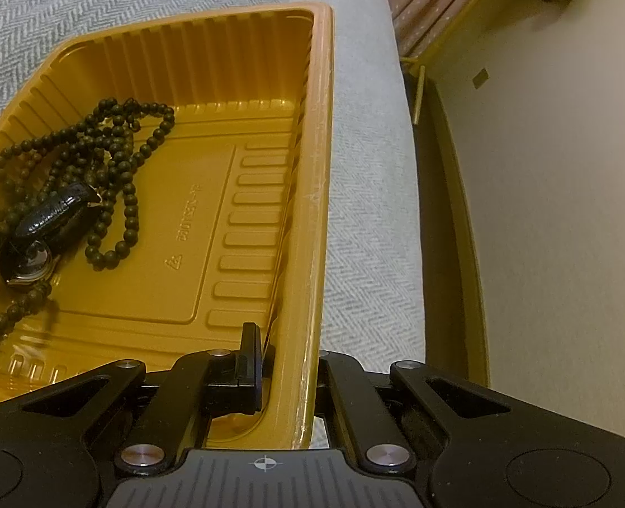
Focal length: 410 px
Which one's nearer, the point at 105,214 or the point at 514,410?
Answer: point at 514,410
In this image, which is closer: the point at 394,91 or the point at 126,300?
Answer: point at 126,300
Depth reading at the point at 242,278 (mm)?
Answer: 200
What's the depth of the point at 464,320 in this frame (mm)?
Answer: 1441
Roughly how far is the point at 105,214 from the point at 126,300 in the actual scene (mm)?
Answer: 60
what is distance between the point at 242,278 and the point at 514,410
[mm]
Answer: 151
